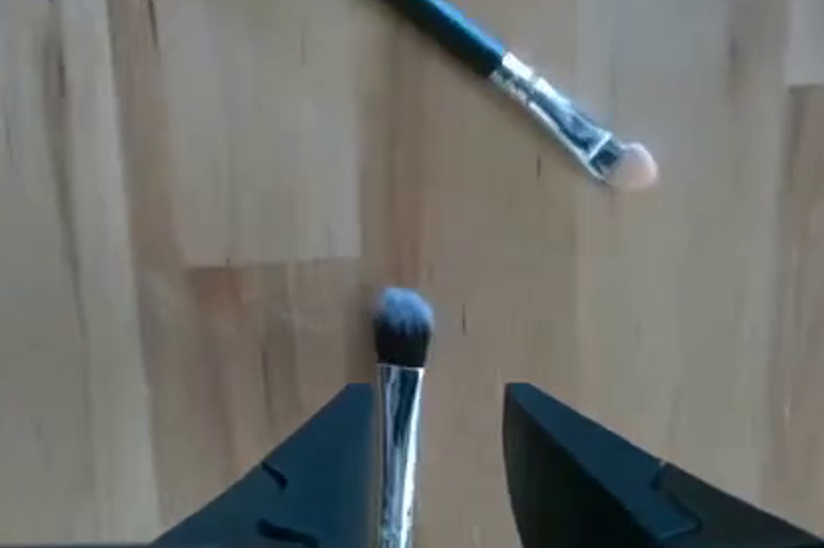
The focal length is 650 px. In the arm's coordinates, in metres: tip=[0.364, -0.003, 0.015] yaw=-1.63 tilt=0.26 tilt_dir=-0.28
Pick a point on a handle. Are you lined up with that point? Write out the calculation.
Handle: pixel (392, 475)
Where the gripper would land: (434, 380)
Error right in the image ≈ -0.008 m
Error up in the image ≈ -0.019 m
Image right, in the arm's axes = (cos(yaw), sin(yaw)) = (cos(-1.63), sin(-1.63)) = (-0.059, -0.998)
Image up, in the arm's axes = (-sin(yaw), cos(yaw)) = (0.998, -0.059)
Move = error right × image right + error up × image up = -0.008 × (-0.059, -0.998) + (-0.019) × (0.998, -0.059) = (-0.018, 0.009) m
Target = tip + move = (0.364, -0.003) + (-0.018, 0.009) = (0.346, 0.006) m
Distance to move = √((-0.018)² + 0.009²) = 0.02012 m
Lined up (within 0.02 m)? 0.02012 ≥ 0.02, so no
